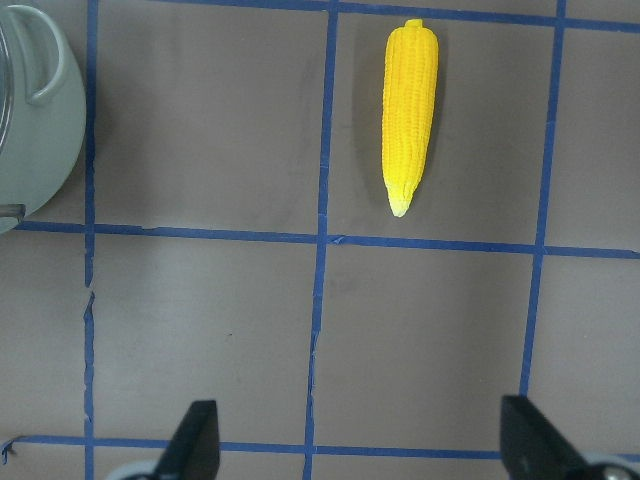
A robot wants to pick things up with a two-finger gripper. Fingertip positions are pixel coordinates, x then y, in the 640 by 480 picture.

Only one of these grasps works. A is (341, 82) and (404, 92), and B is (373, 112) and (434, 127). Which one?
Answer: B

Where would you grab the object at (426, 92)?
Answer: [[369, 119], [439, 123]]

